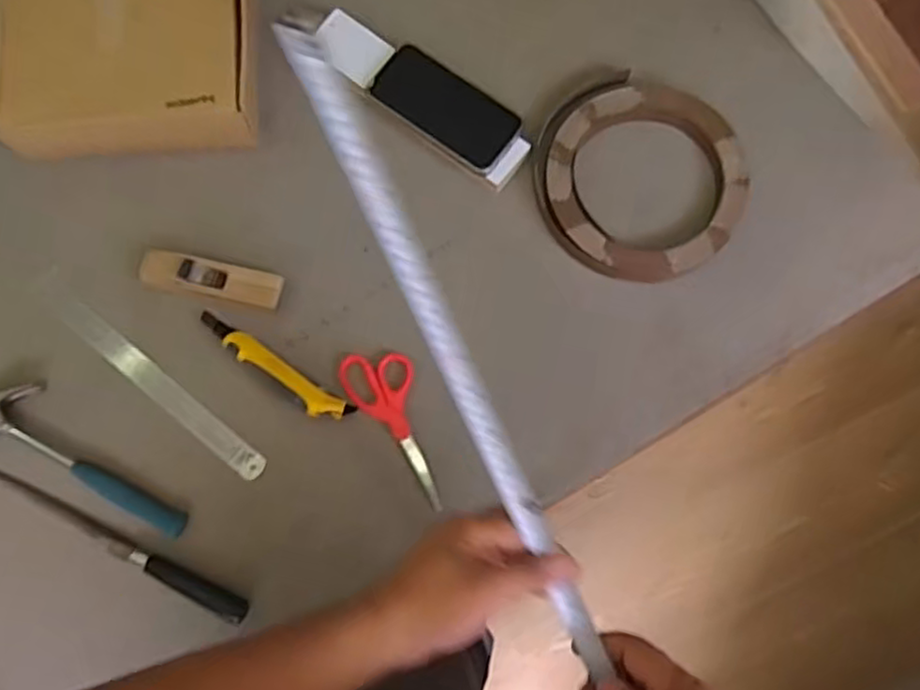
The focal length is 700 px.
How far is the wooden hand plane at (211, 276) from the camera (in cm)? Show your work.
Opposite edges: (139, 264), (281, 294)
Real size across the view ≈ 15.5 cm
Apparent size = √((281 − 139)² + (294 − 264)²) = 145 px
Distance = focal length × real size ÷ apparent size = 700 × 15.5 ÷ 145 = 74.8 cm
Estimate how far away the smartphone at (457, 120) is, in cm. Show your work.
Opposite edges: (383, 65), (510, 150)
Real size across the view ≈ 16.8 cm
Apparent size = √((510 − 383)² + (150 − 65)²) = 153 px
Distance = focal length × real size ÷ apparent size = 700 × 16.8 ÷ 153 = 76.9 cm
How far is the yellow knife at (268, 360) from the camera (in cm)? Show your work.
Opposite edges: (201, 318), (346, 417)
Real size across the view ≈ 18.3 cm
Apparent size = √((346 − 201)² + (417 − 318)²) = 176 px
Distance = focal length × real size ÷ apparent size = 700 × 18.3 ÷ 176 = 72.8 cm
